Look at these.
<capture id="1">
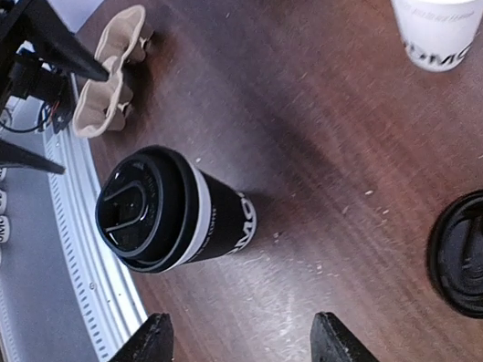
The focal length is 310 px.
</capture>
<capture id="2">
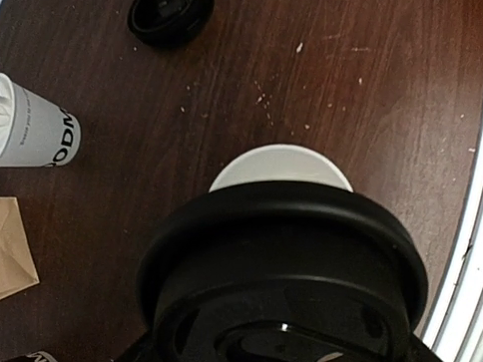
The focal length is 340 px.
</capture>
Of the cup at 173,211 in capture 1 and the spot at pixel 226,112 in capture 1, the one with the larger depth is the spot at pixel 226,112 in capture 1.
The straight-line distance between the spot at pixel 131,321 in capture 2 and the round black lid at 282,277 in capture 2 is 31 cm.
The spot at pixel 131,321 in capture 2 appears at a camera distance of 32 cm.
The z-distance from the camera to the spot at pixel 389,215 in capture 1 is 23 cm.
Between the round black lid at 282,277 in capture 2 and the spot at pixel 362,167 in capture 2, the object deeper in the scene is the spot at pixel 362,167 in capture 2.
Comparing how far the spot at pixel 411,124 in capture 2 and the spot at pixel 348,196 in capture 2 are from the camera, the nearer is the spot at pixel 348,196 in capture 2.
